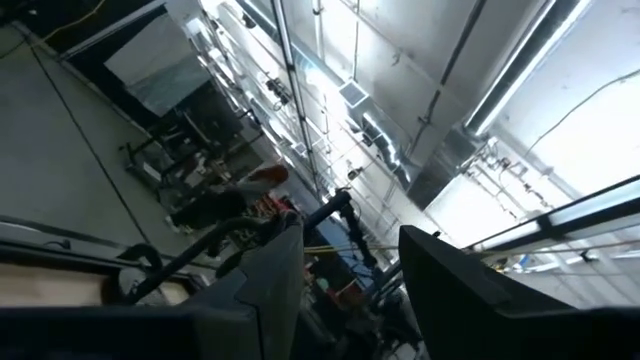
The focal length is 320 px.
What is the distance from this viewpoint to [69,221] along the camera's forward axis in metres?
2.058

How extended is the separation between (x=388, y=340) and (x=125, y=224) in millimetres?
2692

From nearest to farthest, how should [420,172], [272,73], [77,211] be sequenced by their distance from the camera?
1. [77,211]
2. [420,172]
3. [272,73]

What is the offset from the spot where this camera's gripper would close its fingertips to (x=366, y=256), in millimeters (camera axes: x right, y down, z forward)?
(167, 280, 1210)

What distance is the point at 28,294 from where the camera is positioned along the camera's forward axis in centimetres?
36.2

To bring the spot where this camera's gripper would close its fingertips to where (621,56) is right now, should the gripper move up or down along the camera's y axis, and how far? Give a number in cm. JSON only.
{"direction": "up", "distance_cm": 72.3}

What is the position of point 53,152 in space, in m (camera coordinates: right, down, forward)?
(-2.097, -0.238, 2.491)

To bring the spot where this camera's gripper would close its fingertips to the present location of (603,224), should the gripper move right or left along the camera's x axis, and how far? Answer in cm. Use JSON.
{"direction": "right", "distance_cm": 141.8}

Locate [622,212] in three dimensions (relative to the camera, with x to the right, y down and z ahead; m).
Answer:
(1.428, 0.140, 1.527)

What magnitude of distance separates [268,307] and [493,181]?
11.119ft

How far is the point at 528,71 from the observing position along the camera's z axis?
1967 mm

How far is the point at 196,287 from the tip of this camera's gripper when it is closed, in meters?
0.746

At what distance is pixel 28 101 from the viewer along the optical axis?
2.728 m

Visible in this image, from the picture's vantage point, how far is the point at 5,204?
1.717m

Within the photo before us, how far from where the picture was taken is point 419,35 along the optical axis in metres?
2.768

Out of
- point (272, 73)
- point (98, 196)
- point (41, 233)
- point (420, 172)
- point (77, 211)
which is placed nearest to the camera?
point (41, 233)

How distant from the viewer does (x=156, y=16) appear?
158.96 inches

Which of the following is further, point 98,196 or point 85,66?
point 85,66

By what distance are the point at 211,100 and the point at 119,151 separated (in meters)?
1.326

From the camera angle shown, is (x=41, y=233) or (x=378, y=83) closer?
(x=41, y=233)

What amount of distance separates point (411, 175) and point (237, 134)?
2.420 m

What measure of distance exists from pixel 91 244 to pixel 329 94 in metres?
3.157

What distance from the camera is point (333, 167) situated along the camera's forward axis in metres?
5.083

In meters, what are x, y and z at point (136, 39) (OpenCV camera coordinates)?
(-2.333, -1.797, 4.011)

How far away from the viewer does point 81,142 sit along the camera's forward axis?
10.000 feet

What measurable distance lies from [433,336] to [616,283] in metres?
3.738
